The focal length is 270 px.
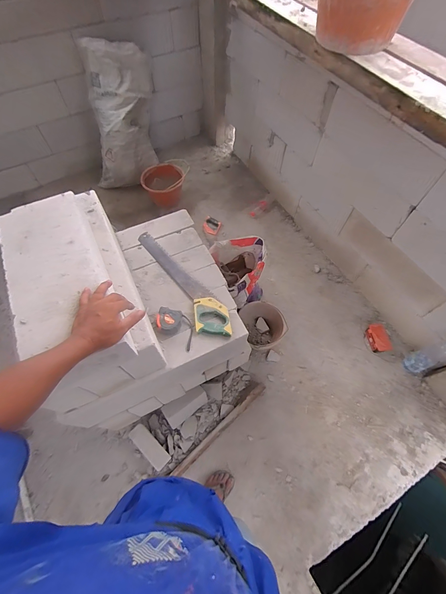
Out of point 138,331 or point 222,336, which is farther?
point 222,336

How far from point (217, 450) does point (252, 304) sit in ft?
2.334

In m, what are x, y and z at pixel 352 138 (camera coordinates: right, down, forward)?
(0.600, -0.736, 1.270)

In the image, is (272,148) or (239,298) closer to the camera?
(239,298)

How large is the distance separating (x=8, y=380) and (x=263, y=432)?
1.148 metres

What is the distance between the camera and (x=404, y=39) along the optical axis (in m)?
0.694

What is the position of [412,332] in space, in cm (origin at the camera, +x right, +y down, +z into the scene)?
(98.7, 18.5, 142.7)

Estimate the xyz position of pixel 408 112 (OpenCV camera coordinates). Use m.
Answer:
(0.412, -0.409, 0.608)

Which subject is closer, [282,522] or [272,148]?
[282,522]

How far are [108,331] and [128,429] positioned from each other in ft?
3.074

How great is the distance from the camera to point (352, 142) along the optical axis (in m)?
1.280

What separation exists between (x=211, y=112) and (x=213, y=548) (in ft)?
8.188

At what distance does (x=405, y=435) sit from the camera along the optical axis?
129.0 centimetres

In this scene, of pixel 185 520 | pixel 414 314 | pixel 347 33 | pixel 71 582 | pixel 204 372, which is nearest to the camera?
pixel 71 582

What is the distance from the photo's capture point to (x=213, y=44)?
66.54 inches

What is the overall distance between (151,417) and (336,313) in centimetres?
112.4

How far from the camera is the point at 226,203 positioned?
2047 millimetres

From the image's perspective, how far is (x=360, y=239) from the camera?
1467mm

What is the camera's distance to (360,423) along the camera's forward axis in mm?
1309

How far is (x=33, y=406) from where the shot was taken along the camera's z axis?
0.415 meters

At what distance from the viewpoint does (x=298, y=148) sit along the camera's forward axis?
5.228 feet

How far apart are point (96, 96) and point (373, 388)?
2230mm

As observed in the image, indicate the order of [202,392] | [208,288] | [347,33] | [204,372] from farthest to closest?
[202,392] > [204,372] > [208,288] > [347,33]
